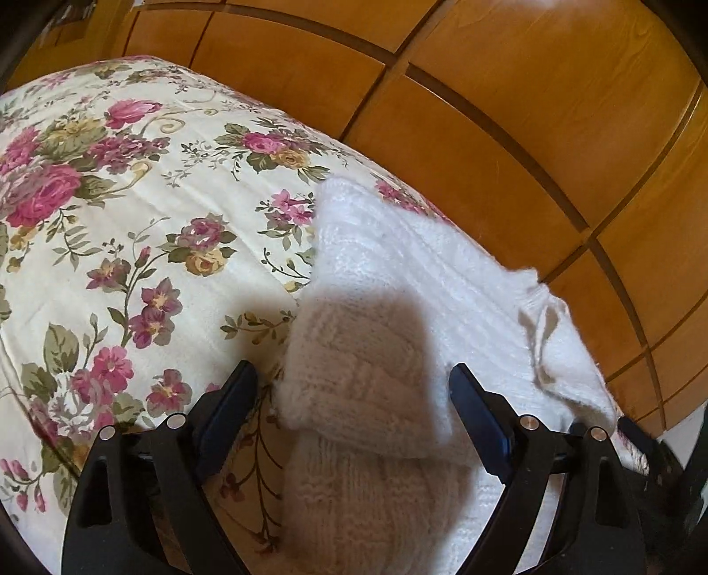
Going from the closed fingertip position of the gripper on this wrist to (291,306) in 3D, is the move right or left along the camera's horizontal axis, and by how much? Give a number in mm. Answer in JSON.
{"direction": "left", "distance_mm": 28}

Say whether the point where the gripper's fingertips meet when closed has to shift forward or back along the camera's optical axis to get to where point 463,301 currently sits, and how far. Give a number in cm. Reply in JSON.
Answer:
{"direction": "forward", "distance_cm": 2.6}

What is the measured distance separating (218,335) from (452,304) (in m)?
0.122

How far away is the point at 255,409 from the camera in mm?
89

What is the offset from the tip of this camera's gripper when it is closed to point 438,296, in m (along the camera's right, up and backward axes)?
(0.047, 0.033, -0.013)

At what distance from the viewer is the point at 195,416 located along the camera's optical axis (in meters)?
0.065

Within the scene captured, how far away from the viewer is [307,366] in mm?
89

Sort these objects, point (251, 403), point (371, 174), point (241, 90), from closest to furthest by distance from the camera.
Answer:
point (251, 403) < point (371, 174) < point (241, 90)

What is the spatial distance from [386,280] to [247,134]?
6.89 inches

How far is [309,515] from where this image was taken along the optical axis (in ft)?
0.208

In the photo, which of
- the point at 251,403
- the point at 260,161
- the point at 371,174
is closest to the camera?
the point at 251,403

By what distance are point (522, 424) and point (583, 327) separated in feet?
1.665

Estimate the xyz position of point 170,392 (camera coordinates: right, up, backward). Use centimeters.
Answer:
(-6.3, -3.4, -7.4)

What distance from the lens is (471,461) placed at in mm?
97

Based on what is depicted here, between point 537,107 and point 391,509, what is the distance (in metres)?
0.431

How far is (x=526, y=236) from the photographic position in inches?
13.62

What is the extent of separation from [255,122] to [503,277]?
271mm

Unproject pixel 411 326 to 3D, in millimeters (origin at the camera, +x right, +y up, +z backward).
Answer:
(26, -14, -116)

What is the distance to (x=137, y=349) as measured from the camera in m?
0.073

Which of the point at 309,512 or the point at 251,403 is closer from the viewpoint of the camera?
the point at 309,512

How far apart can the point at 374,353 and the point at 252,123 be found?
0.732 ft

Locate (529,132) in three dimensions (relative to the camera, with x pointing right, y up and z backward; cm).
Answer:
(24.0, 21.8, -26.0)

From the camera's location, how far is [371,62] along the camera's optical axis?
0.273 metres

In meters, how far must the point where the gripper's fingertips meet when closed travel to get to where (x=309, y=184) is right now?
0.131

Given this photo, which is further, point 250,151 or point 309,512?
point 250,151

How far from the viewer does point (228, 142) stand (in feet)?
0.555

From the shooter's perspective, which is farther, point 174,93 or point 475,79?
point 475,79
